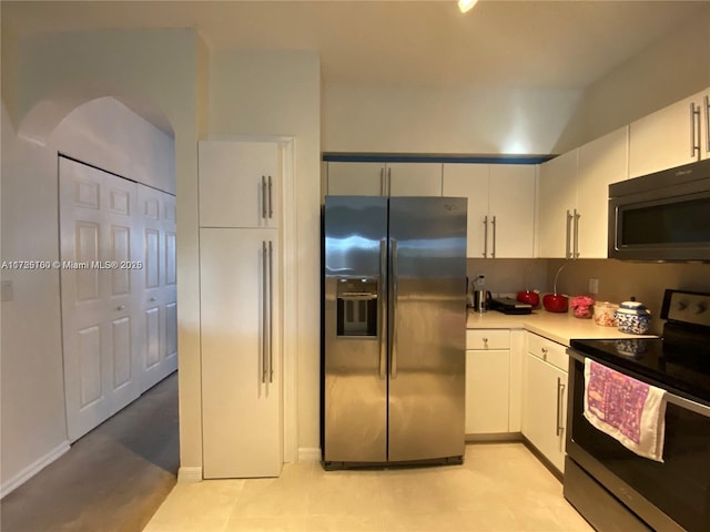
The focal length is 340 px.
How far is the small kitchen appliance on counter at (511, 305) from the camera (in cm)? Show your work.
Edges: (490, 301), (531, 312)
Real size ≈ 33.5 cm
Apparent size = √((531 - 490)² + (312 - 301)²) = 42 px
Distance from the camera = focal length × real size / apparent size = 340 × 33.5 / 42 = 271.2 cm
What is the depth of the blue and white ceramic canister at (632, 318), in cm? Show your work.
Edges: (633, 297), (633, 334)
Real size ≈ 22.1 cm
Apparent size = 334 - 297 = 37 px
Distance from the camera = focal length × real size / apparent size = 340 × 22.1 / 37 = 203.1 cm
